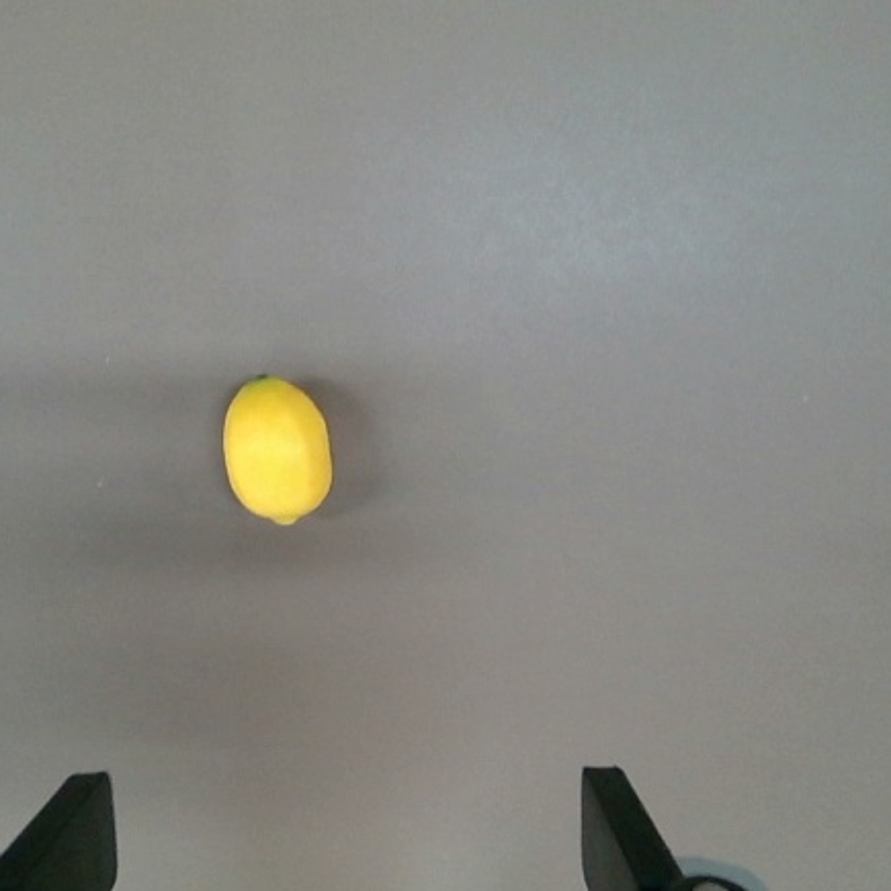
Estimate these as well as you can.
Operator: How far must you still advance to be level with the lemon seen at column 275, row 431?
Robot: Approx. 30.5 centimeters.
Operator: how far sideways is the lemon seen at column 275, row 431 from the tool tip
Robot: Something like 5.9 centimeters to the left.
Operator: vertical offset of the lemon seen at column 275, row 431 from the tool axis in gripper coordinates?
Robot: Go 6.2 centimeters up.
